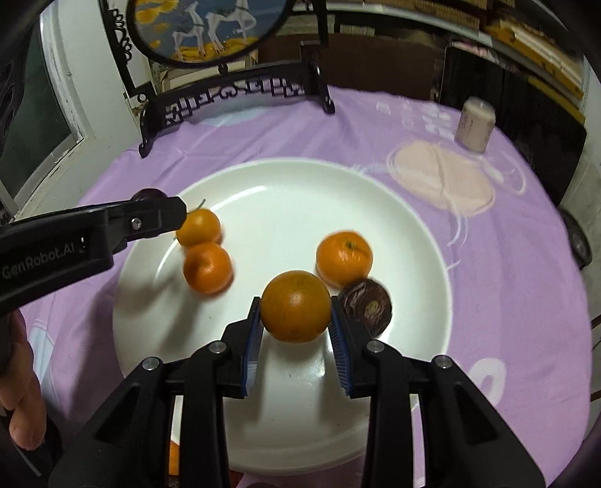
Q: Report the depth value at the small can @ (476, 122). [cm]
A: 25.5cm
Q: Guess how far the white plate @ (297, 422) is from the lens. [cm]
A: 11.5cm
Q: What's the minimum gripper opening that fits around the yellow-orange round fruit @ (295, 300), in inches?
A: 1.3in
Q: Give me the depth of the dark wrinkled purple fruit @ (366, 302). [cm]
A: 13.9cm
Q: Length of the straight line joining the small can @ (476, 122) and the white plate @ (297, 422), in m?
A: 0.455m
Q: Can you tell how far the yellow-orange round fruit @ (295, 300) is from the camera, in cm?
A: 10.4cm
